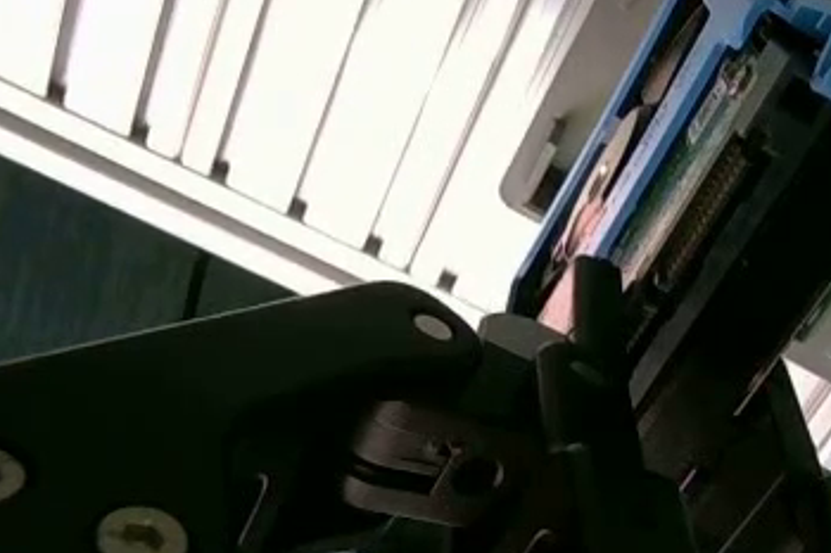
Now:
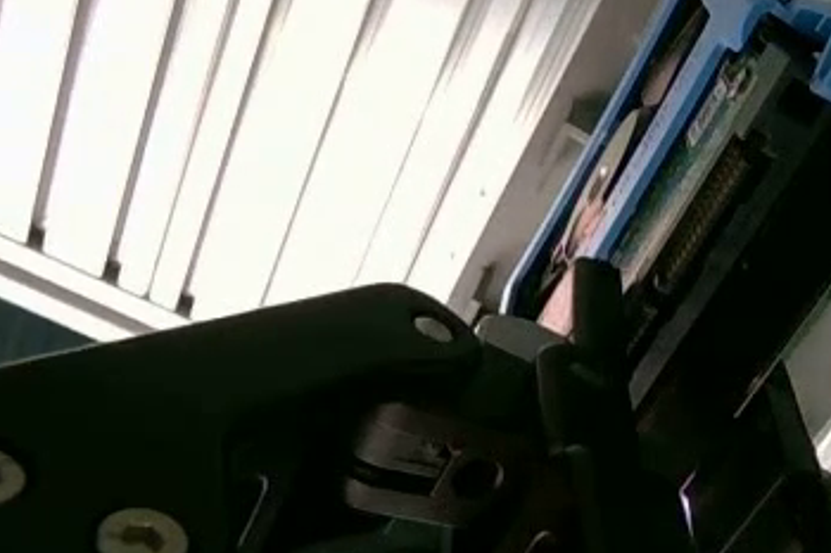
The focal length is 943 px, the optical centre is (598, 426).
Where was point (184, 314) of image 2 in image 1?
[218, 180]
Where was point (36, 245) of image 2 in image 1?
[57, 100]
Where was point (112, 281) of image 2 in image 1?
[141, 141]
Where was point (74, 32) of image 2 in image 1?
out of view
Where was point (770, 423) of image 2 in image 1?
on the gripper
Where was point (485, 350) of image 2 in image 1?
on the gripper
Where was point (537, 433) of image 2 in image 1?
on the gripper
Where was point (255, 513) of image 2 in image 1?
on the gripper
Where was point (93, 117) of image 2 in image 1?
out of view
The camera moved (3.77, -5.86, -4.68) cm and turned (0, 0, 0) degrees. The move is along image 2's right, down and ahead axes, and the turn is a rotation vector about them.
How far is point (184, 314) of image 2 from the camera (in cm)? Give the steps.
Match in image 1: (218, 180)
Lens distortion: small
Without the rotation = (218, 180) rotated by (0, 0, 0) degrees = (218, 180)
Parallax in y = 180 - 314 = -134 px
Pixels from centre = 180 - 426 = -246 px
Depth = (focal length × move down - pixels from centre × move ahead) / parallax = (943 × (-5.86) - (-246) × (-4.68)) / (-134) = (-5525.98 - 1151.28) / (-134) = -6677.26 / (-134) = 49.8 cm
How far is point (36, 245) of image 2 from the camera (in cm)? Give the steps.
Match in image 1: (57, 100)
Lens distortion: small
Without the rotation = (57, 100) rotated by (0, 0, 0) degrees = (57, 100)
Parallax in y = 100 - 245 = -145 px
Pixels from centre = 100 - 426 = -326 px
Depth = (focal length × move down - pixels from centre × move ahead) / parallax = (943 × (-5.86) - (-326) × (-4.68)) / (-145) = (-5525.98 - 1525.68) / (-145) = -7051.66 / (-145) = 48.6 cm
